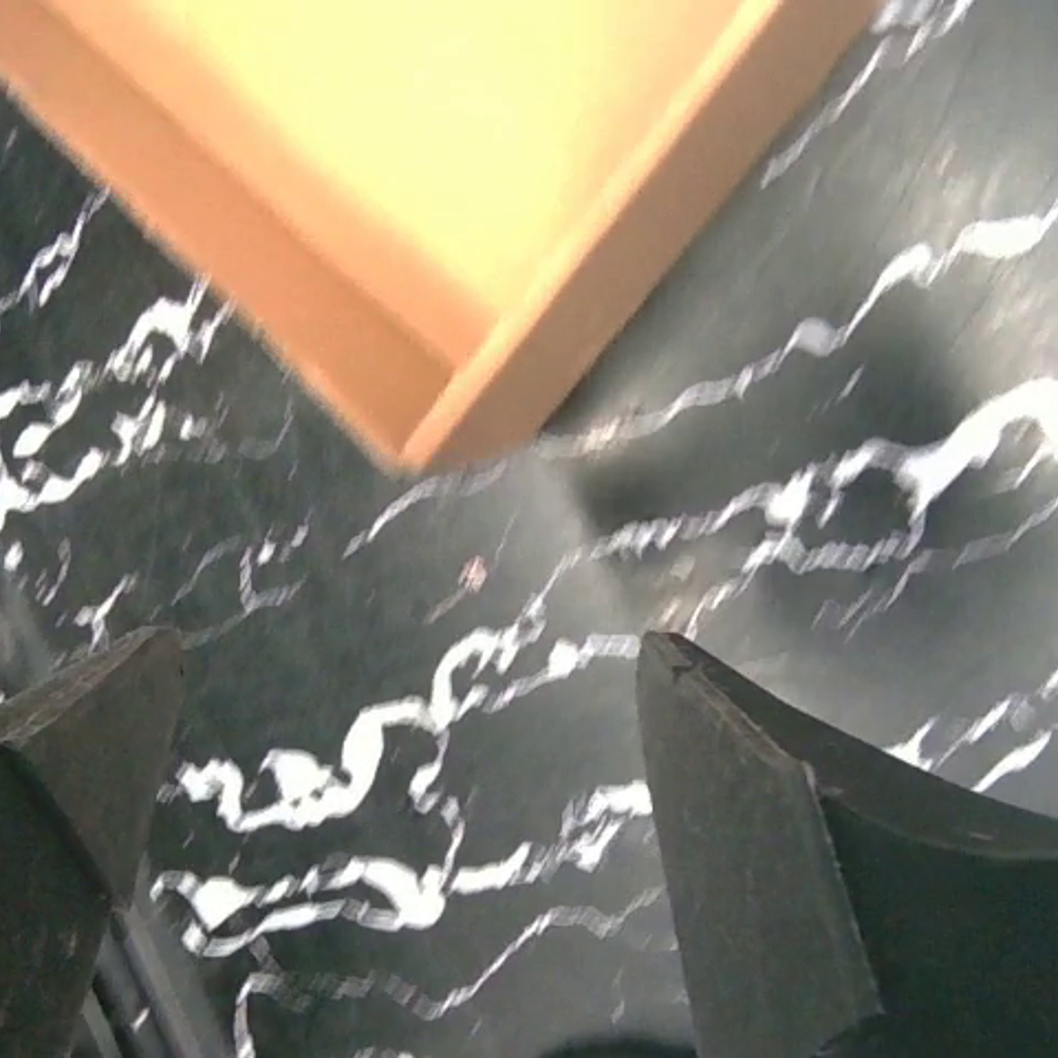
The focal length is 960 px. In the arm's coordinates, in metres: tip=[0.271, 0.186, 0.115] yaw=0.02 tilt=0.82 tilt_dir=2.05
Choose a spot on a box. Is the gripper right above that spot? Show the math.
Box: pixel (433, 170)
Where the gripper would land: (585, 550)
Offset right in the picture ≈ -0.038 m
Offset up in the picture ≈ 0.094 m
Picture right, in the arm's axes = (cos(yaw), sin(yaw)) = (cos(0.02), sin(0.02)) = (1.000, 0.020)
Picture up, in the arm's axes = (-sin(yaw), cos(yaw)) = (-0.020, 1.000)
Move = offset right * picture right + offset up * picture up = -0.038 * (1.000, 0.020) + 0.094 * (-0.020, 1.000) = (-0.040, 0.093) m
New position = tip + move = (0.271, 0.186) + (-0.040, 0.093) = (0.231, 0.279) m
Distance to move = sqrt((-0.040)^2 + 0.093^2) = 0.101 m
Lined up (within 0.02 m)? 0.101 >= 0.02, so no
